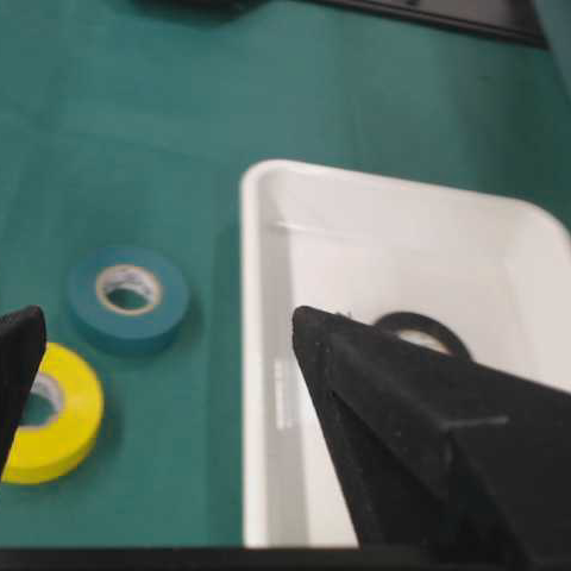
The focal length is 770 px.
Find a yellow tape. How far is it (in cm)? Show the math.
Location: (46, 451)
Endpoints: (39, 482), (82, 360)
Apparent size = sqrt((82 - 39)**2 + (482 - 360)**2) = 129 px
Real size ~ 6.7 cm
Distance = focal length * real size / apparent size = 770 * 6.7 / 129 = 40.0 cm
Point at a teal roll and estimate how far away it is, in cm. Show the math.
Location: (126, 294)
Endpoints: (69, 300), (188, 300)
Apparent size = 188 - 69 = 119 px
Real size ~ 6.8 cm
Distance = focal length * real size / apparent size = 770 * 6.8 / 119 = 44.0 cm
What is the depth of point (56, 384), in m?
0.40
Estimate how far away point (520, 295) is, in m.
0.52
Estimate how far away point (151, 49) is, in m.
0.63
